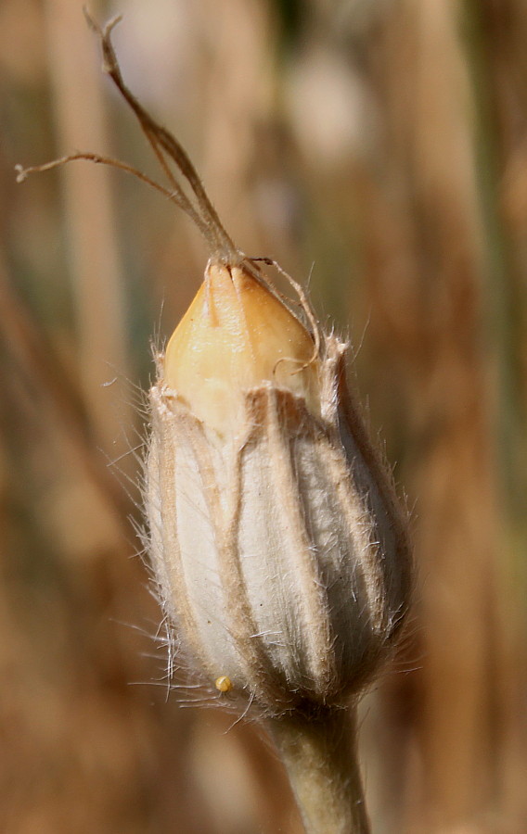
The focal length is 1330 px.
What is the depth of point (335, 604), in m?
0.054
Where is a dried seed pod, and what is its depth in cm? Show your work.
Location: (267, 508)
Edge pixels: (117, 18), (345, 830)
Span in pixels = √((345 − 117)² + (830 − 18)²) = 843 px
Actual span ≈ 3.4 cm
Distance from the camera = focal length × actual span ÷ span in pixels = 1330 × 3.4 ÷ 843 = 5.4 cm
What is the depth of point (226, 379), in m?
0.052
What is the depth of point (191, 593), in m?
0.054
